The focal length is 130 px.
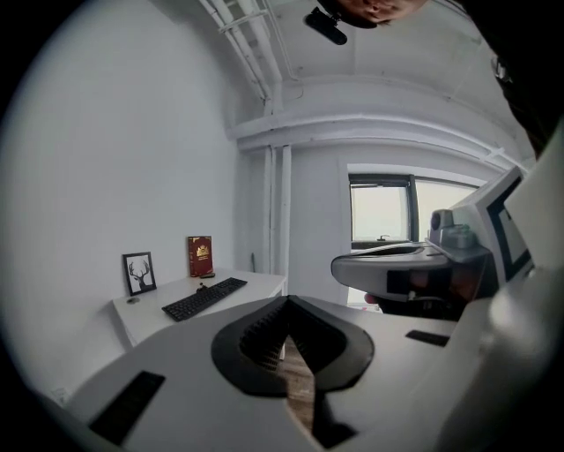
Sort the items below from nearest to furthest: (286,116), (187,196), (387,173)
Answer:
(187,196) → (286,116) → (387,173)

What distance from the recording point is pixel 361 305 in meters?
1.343

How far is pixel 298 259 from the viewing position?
138.3 centimetres

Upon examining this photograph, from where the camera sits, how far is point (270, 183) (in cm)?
128.2

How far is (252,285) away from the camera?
70.6cm

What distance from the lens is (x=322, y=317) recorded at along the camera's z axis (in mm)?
72

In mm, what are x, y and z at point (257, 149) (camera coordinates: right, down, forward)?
(-293, -901, 1378)

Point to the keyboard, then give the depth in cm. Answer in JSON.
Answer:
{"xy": [204, 298], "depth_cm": 48.8}

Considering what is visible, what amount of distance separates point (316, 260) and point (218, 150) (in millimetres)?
1416

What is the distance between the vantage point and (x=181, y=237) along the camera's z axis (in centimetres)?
73.7

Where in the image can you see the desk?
[155, 315]

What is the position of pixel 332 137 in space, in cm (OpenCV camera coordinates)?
(46.3, -85.5, 106.4)

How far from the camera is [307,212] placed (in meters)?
1.365

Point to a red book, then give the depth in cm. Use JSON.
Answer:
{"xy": [201, 256], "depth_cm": 83.6}

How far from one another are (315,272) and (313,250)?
0.771 feet

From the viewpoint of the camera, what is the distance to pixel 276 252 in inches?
50.68

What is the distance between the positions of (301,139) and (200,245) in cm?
126.4

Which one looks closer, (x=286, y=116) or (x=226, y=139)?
(x=286, y=116)

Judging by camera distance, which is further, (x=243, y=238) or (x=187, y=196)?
(x=243, y=238)

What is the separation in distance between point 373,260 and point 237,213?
1.369 m
